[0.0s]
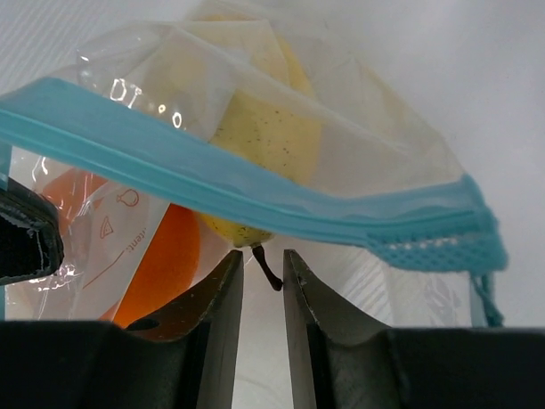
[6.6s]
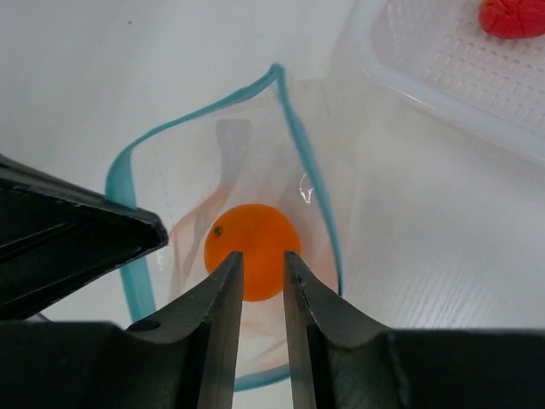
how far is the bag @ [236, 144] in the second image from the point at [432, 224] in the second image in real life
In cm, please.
I'd say 19.0 cm.
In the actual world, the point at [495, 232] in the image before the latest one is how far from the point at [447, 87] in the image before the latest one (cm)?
~7.6 cm
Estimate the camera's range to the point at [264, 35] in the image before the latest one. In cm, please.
I'd estimate 17.6 cm.
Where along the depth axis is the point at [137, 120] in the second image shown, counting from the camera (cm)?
About 37.3 cm from the camera.
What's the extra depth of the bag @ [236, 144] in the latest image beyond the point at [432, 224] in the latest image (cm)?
Roughly 5.1 cm.
